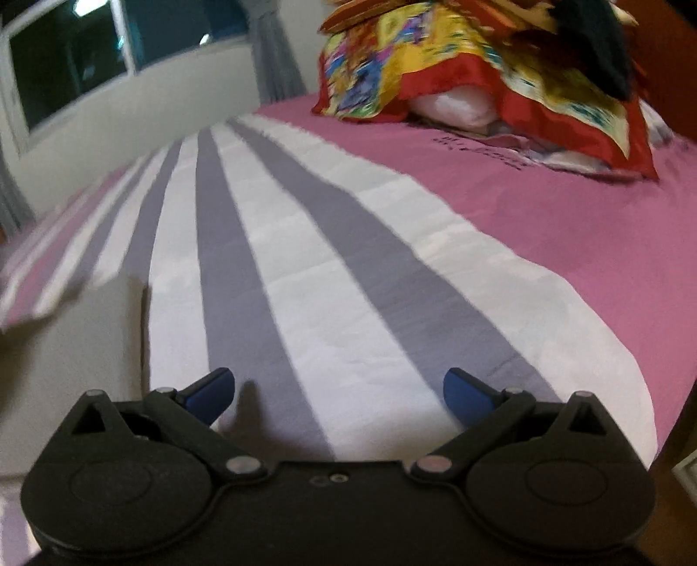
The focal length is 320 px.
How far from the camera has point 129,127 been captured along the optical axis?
1366 millimetres

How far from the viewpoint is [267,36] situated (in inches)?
53.72

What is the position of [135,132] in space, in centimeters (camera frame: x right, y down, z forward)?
(-119.6, -92.9, 139.8)

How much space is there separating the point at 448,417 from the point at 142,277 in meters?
0.272

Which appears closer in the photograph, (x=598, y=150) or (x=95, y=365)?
(x=95, y=365)

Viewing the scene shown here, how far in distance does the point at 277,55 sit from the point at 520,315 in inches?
76.72

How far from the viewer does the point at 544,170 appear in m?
0.301

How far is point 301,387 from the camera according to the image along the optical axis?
14.6 centimetres

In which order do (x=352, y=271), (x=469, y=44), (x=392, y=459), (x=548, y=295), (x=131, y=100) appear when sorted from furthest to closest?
(x=131, y=100) > (x=469, y=44) > (x=352, y=271) > (x=548, y=295) > (x=392, y=459)

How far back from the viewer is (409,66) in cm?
40.5

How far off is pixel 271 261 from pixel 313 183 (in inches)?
5.48

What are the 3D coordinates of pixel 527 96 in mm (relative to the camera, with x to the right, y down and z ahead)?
(253, -272, 329)

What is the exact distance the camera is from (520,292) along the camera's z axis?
0.167 metres

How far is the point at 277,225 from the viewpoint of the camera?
27.2 cm

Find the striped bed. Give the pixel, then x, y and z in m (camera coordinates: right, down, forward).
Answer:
[392,279], at (0.030, -0.009, 0.194)

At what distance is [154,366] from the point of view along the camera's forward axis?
0.172m

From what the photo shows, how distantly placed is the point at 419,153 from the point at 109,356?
0.387 meters
